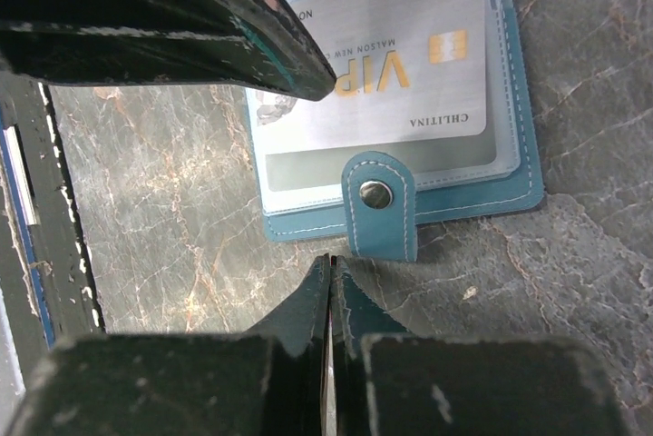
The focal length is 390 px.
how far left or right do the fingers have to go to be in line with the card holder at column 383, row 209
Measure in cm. Right: 1.6 centimetres
